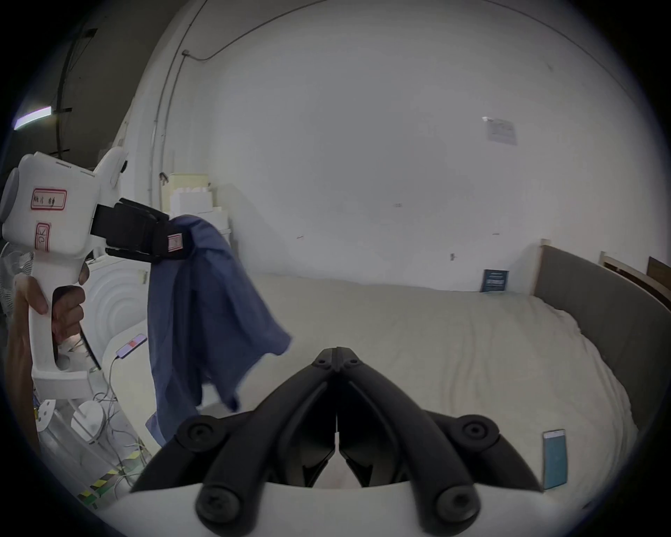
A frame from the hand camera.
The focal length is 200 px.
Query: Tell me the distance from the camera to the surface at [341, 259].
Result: About 1.28 m.
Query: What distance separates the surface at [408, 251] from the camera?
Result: About 1.12 m.
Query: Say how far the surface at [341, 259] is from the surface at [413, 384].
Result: About 0.94 m.
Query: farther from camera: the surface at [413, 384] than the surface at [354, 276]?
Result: No.
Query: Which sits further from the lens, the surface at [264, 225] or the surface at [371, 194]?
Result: The surface at [264, 225].
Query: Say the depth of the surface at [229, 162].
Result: About 1.40 m.
